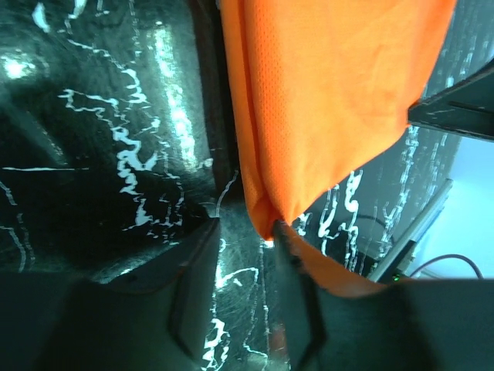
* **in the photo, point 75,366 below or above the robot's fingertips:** below
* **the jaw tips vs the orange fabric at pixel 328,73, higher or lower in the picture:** lower
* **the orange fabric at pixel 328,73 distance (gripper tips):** 0.091 m
